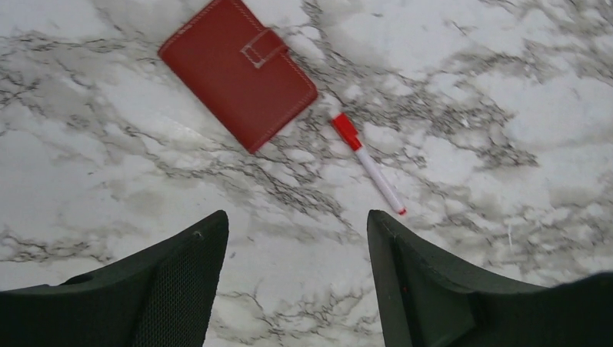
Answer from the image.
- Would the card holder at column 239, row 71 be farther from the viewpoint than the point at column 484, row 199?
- Nope.
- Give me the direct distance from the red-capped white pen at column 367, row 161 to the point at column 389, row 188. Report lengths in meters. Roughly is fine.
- 0.03 meters.
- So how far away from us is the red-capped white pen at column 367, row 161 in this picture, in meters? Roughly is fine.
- 0.29 meters.
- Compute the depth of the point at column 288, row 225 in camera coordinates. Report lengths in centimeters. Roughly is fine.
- 28 centimeters.
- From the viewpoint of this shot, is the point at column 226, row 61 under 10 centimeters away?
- Nope.
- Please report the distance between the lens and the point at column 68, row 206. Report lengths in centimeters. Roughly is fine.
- 26 centimeters.
